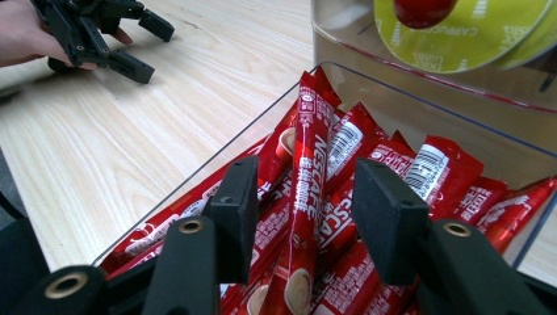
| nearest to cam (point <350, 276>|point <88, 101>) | point <350, 276> |
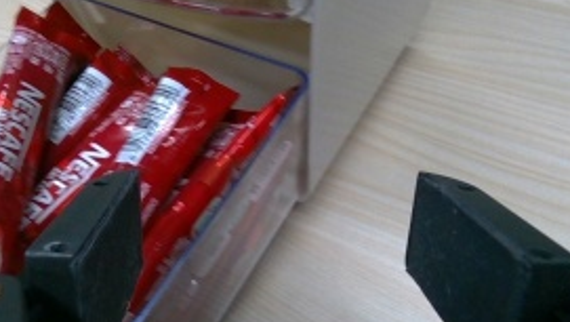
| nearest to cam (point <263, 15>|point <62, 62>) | point <263, 15> |
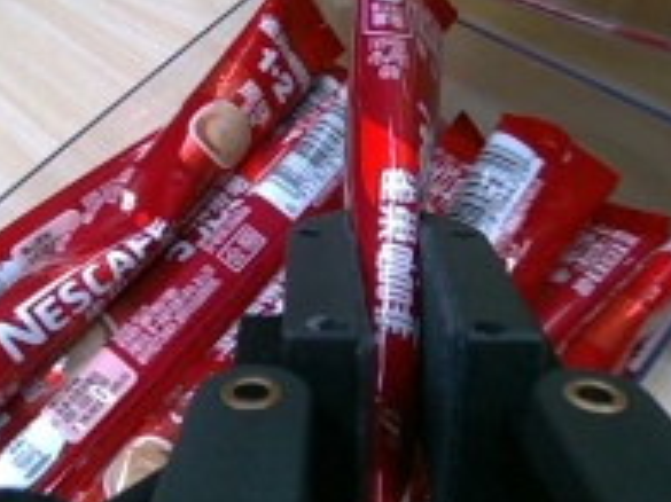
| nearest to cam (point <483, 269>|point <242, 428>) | point <242, 428> |
